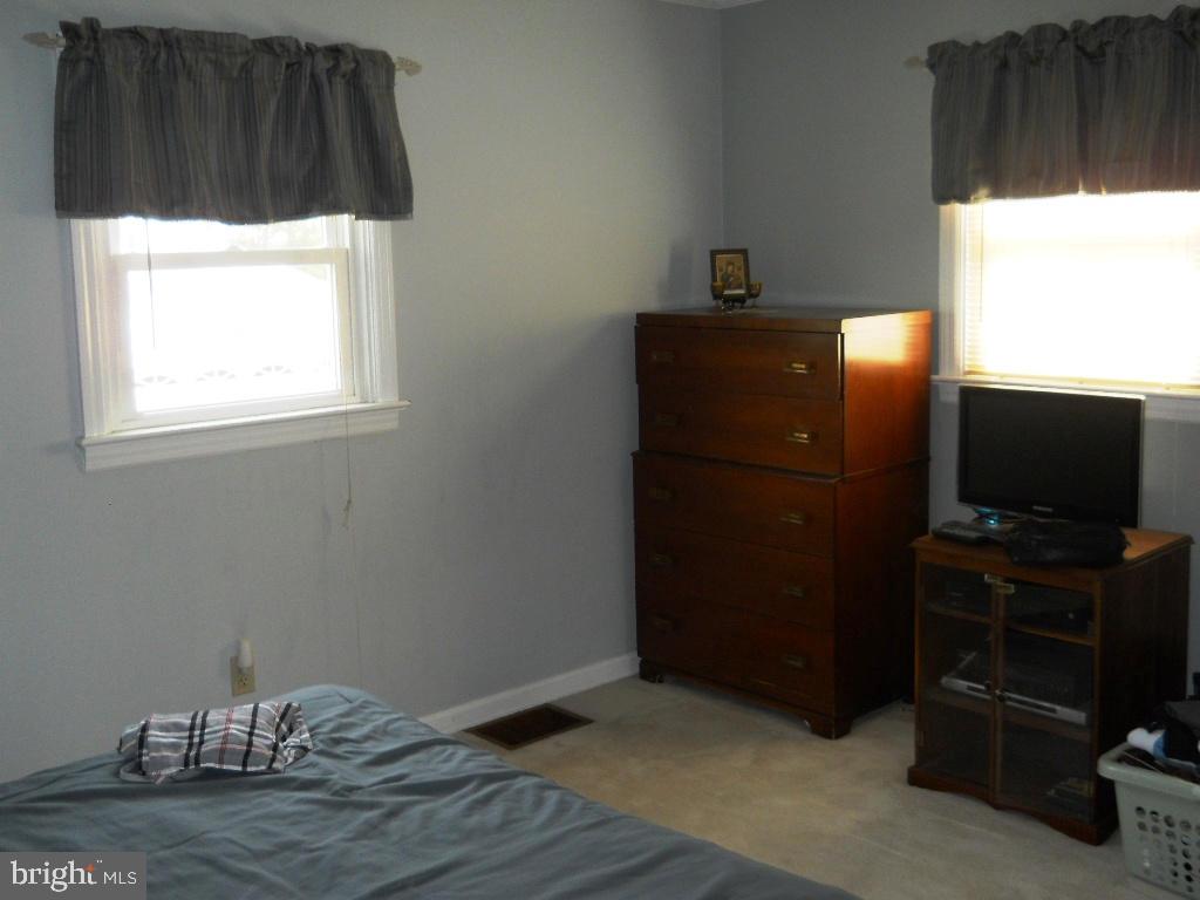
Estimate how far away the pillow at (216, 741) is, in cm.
255.6
